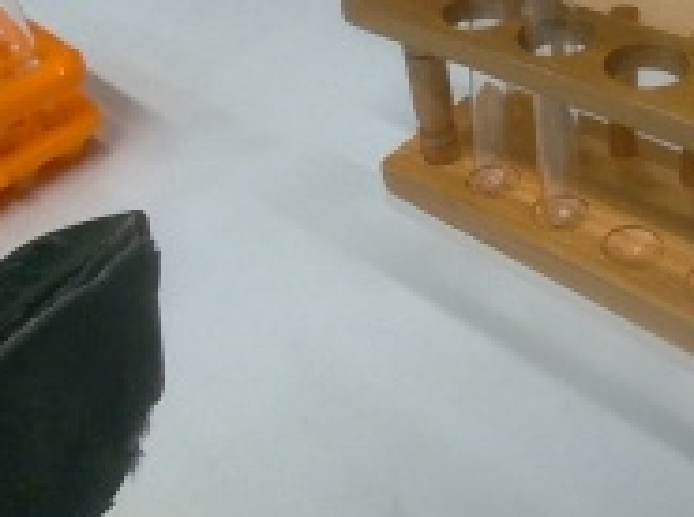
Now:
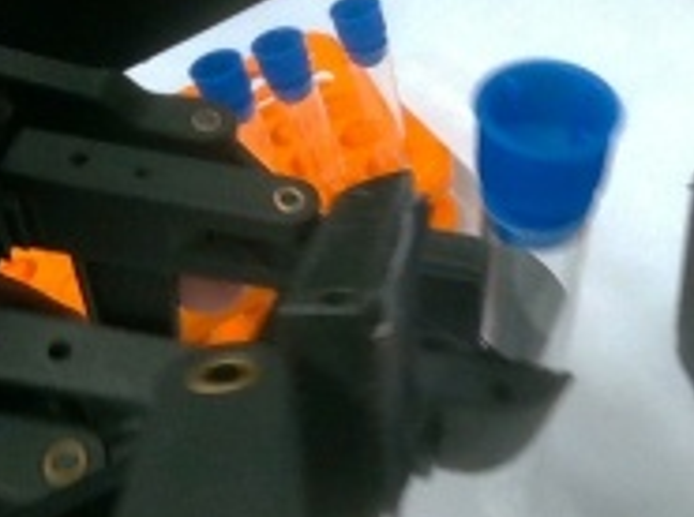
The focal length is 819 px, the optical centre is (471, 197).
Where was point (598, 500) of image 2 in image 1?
[210, 292]
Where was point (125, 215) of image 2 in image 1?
out of view
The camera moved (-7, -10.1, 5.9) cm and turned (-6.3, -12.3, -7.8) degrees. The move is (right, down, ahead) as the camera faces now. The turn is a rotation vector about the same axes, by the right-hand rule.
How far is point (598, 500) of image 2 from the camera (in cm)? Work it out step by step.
In image 1: (210, 292)
Lens distortion: small
Corrected for the turn = (210, 292) rotated by (6.3, 12.3, 7.8) degrees = (390, 176)
Parallax in y = 176 - 500 = -324 px
Pixels from centre = 176 - 197 = -21 px
Depth = (focal length · move down - pixels from centre · move ahead) / parallax = (819 · (-10.1) - (-21) · 5.9) / (-324) = (-8271.9 - (-123.9)) / (-324) = -8148 / (-324) = 25.1 cm
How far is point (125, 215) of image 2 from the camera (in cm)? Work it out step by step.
In image 1: out of view, so can't triangulate
Depth ≈ 13.1 cm
